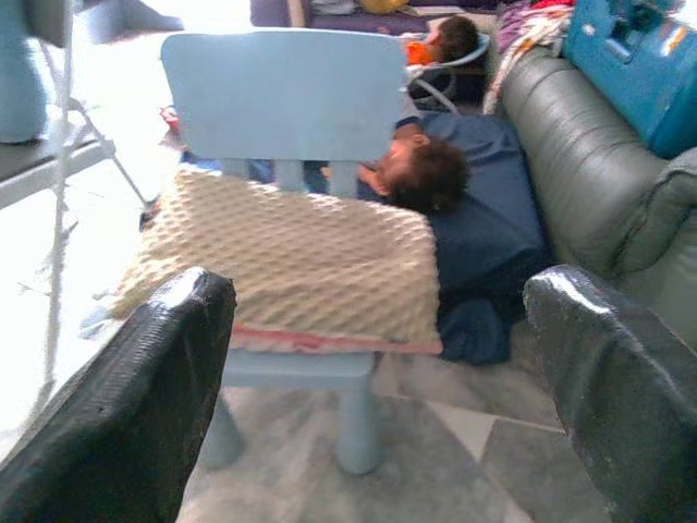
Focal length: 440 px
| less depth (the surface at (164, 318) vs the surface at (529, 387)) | surface at (164, 318) |
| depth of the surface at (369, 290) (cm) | 56 |
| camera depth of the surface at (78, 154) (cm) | 82 |
